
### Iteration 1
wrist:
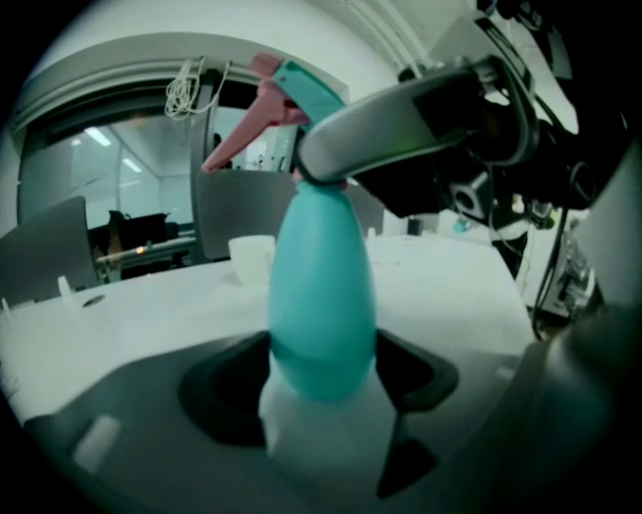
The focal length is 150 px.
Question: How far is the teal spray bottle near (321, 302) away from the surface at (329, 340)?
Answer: 19 mm


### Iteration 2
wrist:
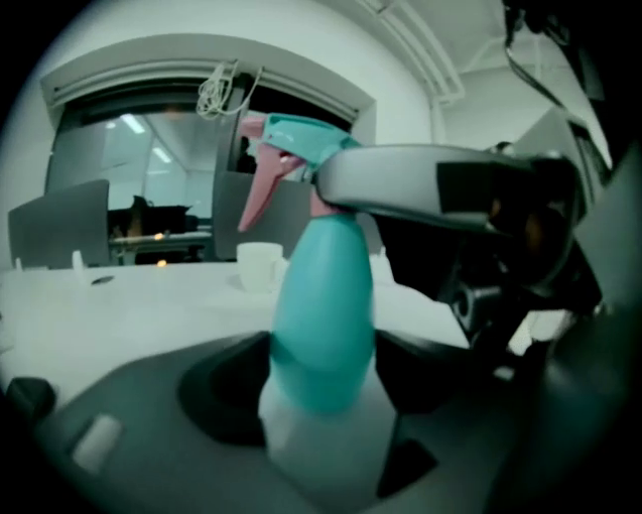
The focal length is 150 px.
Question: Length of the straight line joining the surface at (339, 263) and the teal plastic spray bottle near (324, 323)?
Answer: 41 mm

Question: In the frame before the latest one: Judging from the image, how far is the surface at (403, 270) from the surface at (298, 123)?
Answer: 340 mm


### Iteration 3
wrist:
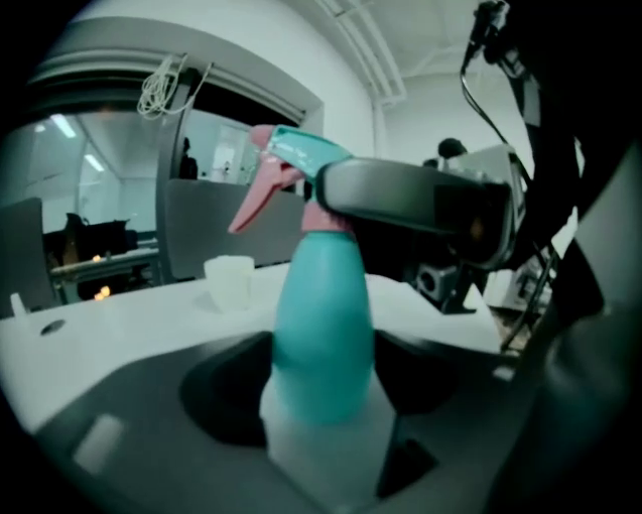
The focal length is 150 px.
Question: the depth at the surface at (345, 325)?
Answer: 70 mm

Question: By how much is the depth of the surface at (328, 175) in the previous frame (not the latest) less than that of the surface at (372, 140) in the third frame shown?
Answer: 1438 mm

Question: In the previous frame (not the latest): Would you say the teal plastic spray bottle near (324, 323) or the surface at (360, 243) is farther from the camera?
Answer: the surface at (360, 243)

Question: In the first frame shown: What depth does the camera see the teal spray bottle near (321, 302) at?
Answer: 64 mm

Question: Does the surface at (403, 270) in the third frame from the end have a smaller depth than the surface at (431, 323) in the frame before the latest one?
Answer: no

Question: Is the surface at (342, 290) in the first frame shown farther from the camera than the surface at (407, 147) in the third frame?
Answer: no

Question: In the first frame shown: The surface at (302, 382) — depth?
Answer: 78 mm

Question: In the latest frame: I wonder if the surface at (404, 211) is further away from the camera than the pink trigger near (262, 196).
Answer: no

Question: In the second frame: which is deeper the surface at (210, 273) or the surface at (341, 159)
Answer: the surface at (210, 273)

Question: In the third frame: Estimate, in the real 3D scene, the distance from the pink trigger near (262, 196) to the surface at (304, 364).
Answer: 111 mm

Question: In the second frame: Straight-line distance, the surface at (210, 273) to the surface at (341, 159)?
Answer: 375 mm

